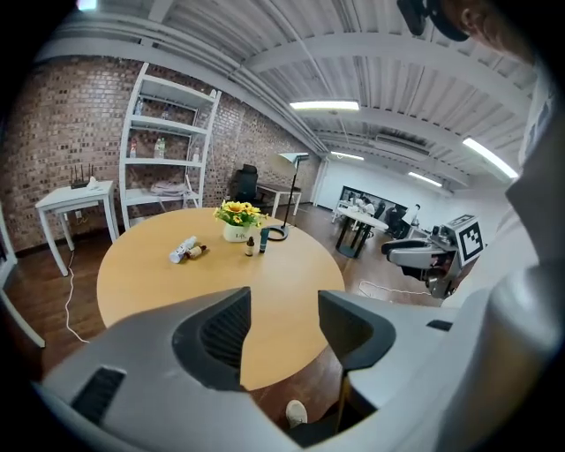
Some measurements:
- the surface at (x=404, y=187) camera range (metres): 4.00
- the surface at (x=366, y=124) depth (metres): 2.61
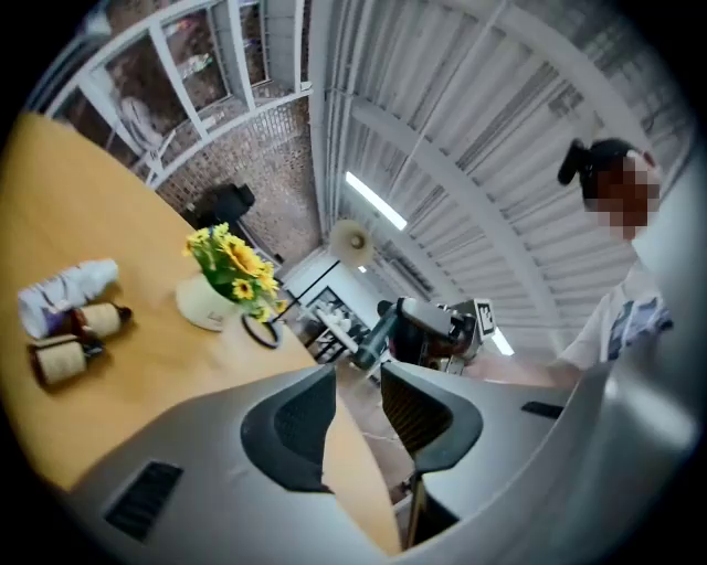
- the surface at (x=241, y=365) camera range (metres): 0.27
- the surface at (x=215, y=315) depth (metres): 0.25
